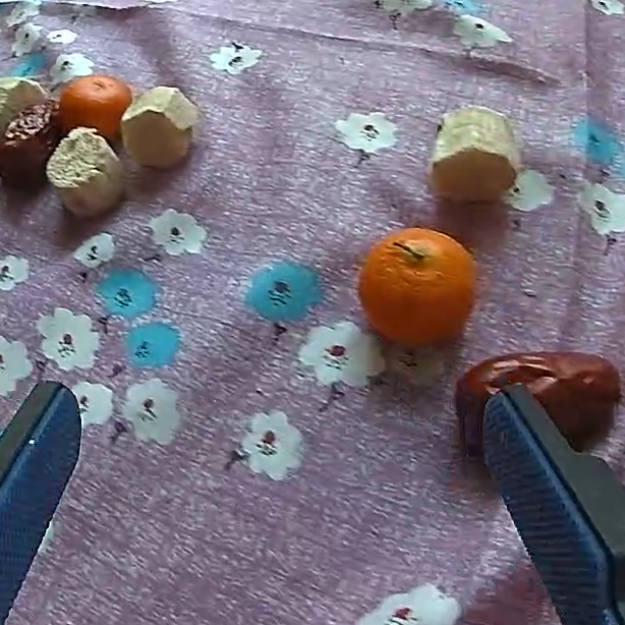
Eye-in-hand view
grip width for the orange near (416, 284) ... 36 mm.
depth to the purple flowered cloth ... 147 mm.
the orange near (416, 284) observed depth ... 177 mm.
